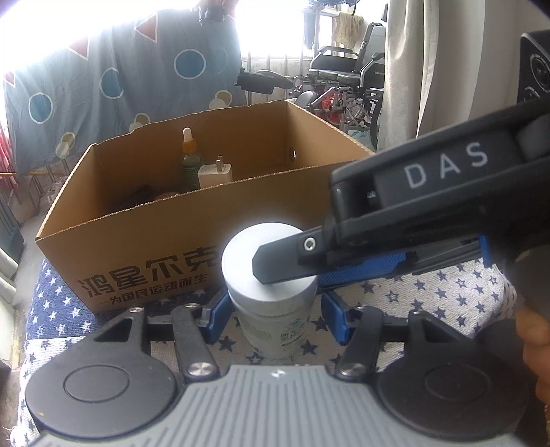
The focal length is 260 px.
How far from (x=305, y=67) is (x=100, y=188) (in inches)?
77.86

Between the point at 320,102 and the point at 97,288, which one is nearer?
the point at 97,288

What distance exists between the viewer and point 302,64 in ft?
5.593

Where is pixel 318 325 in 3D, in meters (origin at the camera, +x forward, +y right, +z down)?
(0.203, 0.034, 0.076)

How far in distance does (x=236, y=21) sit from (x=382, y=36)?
968mm

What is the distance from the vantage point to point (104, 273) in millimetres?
183

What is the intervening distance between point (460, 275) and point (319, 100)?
3.758 feet

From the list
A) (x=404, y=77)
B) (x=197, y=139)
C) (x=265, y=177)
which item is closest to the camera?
(x=265, y=177)

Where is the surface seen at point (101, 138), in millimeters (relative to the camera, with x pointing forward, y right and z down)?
(1319, -1170, -642)

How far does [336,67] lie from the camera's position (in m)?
1.431

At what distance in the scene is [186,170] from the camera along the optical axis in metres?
0.333

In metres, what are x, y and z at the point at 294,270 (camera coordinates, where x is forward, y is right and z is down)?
(0.096, 0.006, 0.013)

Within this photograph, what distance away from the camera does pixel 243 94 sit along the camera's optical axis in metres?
1.611

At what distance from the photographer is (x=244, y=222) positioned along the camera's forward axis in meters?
0.202

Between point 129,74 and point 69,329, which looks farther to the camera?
point 129,74

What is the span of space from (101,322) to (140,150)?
24.1cm

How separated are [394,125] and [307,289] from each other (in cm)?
124.1

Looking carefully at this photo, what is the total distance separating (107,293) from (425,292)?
30.8 cm

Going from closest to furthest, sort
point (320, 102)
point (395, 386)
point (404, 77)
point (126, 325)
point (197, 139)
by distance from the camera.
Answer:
point (395, 386)
point (126, 325)
point (197, 139)
point (404, 77)
point (320, 102)

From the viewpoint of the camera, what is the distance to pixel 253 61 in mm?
1562

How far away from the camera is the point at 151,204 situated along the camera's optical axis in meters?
0.163

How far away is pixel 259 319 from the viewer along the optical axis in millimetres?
121

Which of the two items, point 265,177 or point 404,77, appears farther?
point 404,77
